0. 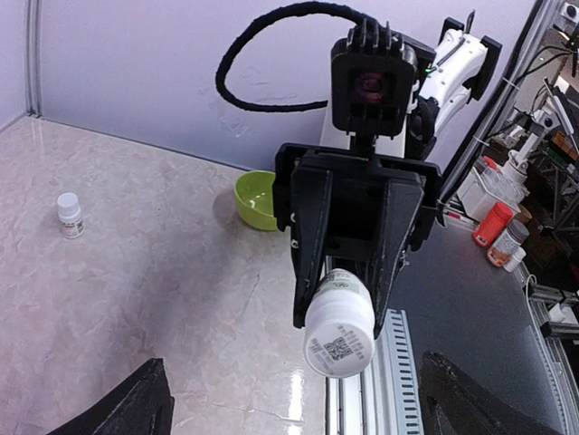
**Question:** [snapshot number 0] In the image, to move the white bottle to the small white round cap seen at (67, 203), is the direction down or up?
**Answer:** up

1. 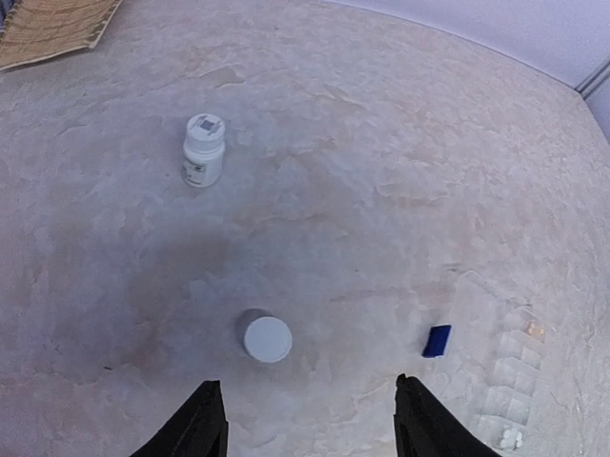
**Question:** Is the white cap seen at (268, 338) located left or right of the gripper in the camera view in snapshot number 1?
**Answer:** left

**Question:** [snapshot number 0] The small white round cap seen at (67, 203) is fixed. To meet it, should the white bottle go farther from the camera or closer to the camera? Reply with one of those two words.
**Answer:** farther

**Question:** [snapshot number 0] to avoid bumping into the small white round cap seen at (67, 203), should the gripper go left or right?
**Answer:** right

